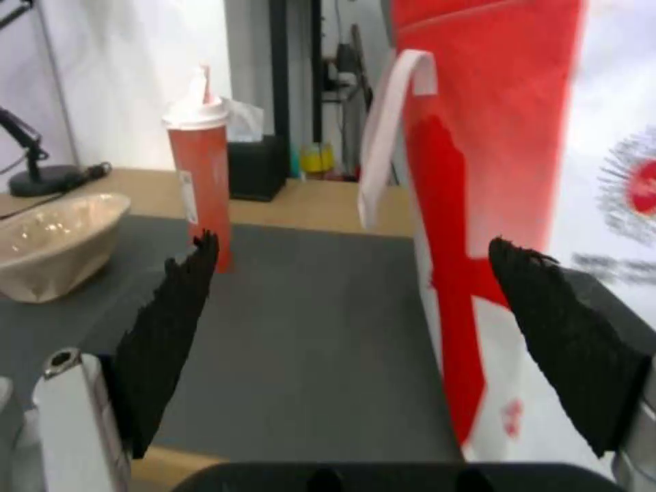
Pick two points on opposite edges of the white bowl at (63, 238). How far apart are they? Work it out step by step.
Real size ~ 14.2 cm
Endpoints: (58, 200), (71, 290)
Apparent size = sqrt((71 - 58)**2 + (290 - 200)**2) = 91 px
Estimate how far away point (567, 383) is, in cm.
8.8
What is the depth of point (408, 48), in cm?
23.5
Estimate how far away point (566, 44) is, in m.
0.157
